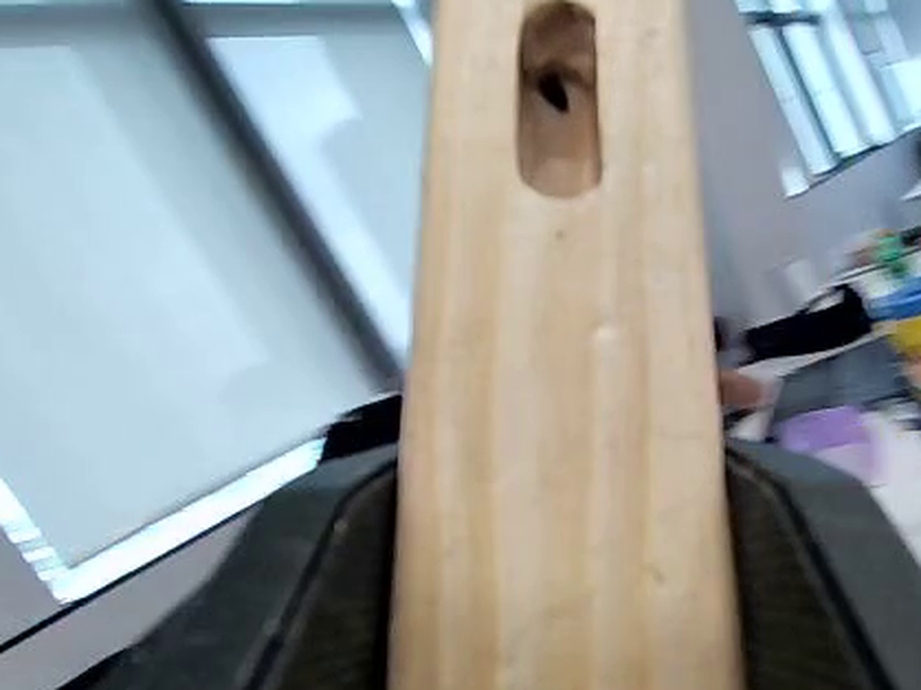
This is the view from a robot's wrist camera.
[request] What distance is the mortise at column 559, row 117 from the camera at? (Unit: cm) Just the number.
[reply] 9.2
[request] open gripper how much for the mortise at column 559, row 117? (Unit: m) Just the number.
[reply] 0.011
